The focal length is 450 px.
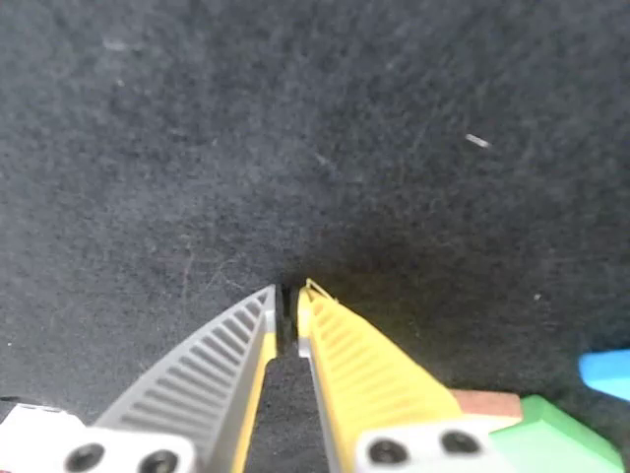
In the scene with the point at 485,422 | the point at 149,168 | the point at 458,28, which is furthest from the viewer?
the point at 485,422

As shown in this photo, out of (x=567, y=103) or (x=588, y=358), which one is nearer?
(x=567, y=103)

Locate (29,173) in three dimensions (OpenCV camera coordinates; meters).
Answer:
(-0.059, -0.012, 0.096)

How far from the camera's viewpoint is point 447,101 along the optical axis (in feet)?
0.225

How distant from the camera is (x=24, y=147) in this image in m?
0.091

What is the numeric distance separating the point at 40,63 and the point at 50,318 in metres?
0.089

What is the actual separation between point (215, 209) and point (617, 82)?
0.234ft

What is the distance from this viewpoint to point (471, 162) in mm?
74

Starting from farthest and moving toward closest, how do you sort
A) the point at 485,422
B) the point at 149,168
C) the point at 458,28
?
1. the point at 485,422
2. the point at 149,168
3. the point at 458,28

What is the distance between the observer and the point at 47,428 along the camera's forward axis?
211 mm

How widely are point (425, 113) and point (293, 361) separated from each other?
0.083 m

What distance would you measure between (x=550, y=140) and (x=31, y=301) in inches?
5.49

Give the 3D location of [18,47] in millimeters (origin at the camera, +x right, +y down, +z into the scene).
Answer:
(-49, -31, 76)

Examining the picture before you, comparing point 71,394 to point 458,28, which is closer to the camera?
point 458,28

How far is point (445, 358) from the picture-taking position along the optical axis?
0.369ft

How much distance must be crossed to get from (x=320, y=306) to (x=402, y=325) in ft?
0.072

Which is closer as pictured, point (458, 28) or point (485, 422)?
point (458, 28)

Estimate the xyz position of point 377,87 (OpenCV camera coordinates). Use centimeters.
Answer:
(1.1, -2.2, 6.9)

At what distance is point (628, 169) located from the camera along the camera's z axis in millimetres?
71

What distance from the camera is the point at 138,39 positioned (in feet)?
0.234

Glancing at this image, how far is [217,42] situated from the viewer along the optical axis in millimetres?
69

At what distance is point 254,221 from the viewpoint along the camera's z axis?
0.306ft
